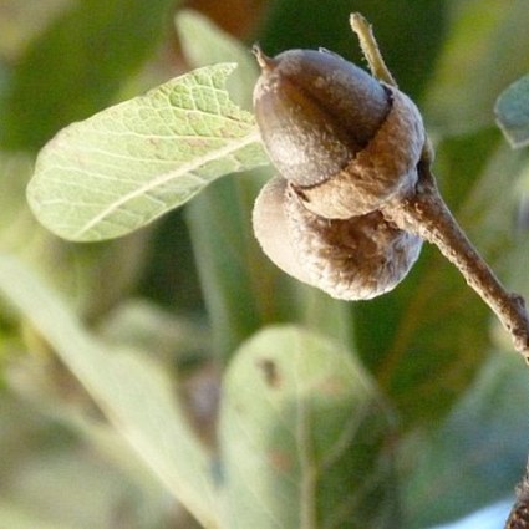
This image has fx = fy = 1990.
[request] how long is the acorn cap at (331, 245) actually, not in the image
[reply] 1.3 cm
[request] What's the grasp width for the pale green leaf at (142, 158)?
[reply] 0.9 cm
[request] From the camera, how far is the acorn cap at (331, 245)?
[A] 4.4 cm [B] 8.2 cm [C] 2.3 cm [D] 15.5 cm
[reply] D
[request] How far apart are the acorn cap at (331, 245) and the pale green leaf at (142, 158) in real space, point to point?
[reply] 1.9 cm
